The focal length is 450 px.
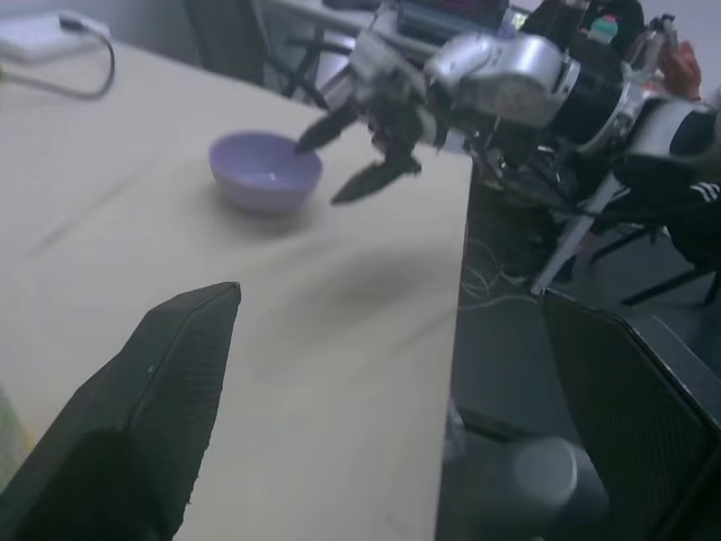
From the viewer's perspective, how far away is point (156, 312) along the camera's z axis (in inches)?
2.99

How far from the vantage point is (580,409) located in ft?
0.263

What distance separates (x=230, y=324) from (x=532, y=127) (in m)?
0.329

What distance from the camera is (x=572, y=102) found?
0.335 m

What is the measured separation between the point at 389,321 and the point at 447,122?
192 millimetres

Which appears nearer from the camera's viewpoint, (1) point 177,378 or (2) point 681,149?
(1) point 177,378

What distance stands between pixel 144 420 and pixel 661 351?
7.6 cm

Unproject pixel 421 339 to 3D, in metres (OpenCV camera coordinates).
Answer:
(0.064, 0.066, 0.429)

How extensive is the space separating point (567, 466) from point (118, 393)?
16.59 inches

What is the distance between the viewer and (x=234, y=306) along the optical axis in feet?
0.330

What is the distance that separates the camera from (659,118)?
13.20 inches

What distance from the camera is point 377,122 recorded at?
14.32 inches

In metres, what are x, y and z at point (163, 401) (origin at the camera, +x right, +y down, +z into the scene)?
(-0.027, 0.019, 0.063)

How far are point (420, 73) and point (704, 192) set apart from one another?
239 millimetres

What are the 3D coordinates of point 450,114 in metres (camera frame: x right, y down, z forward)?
(0.074, -0.123, 0.346)

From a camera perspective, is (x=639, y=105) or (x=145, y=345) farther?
(x=639, y=105)

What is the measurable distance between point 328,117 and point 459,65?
0.127m

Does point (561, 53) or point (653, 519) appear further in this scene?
point (561, 53)

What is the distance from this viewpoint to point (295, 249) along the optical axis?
0.479 m

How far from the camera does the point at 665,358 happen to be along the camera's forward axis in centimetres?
6.6

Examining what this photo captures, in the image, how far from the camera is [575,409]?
82 millimetres
